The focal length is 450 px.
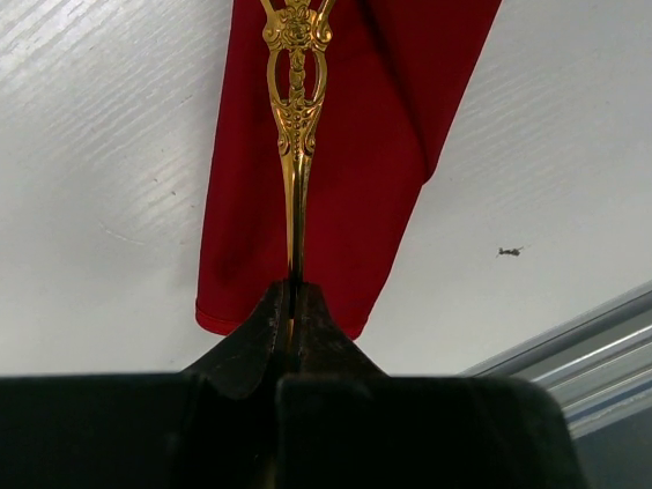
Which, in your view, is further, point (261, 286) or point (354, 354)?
point (261, 286)

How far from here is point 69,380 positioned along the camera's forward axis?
1.31 inches

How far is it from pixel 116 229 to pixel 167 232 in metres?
0.020

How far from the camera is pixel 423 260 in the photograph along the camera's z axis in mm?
216

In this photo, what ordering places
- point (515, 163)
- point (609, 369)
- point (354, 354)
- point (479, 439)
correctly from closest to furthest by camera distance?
1. point (479, 439)
2. point (354, 354)
3. point (515, 163)
4. point (609, 369)

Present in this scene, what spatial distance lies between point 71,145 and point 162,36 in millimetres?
51

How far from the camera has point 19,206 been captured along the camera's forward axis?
167mm

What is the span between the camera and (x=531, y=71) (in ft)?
0.561

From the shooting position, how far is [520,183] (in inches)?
7.87

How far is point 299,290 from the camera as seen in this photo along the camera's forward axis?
5.15 inches

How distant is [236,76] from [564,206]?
0.522 ft

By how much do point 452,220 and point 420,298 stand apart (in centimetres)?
4.7

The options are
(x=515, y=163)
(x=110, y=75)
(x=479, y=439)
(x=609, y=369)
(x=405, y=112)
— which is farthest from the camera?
(x=609, y=369)

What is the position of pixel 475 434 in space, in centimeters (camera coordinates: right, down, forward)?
(1.0, 1.3, 3.1)

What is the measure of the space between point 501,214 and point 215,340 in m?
0.148

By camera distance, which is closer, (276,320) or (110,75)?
(276,320)

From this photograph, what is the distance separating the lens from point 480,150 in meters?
0.187

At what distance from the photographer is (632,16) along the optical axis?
16.6 centimetres

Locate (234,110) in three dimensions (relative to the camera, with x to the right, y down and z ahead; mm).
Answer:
(-31, -45, 152)

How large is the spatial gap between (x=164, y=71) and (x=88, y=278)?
96mm

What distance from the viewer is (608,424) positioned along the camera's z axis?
0.330 m

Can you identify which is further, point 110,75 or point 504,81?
point 504,81

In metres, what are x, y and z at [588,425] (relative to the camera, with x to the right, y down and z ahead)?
(0.188, 0.130, 0.327)
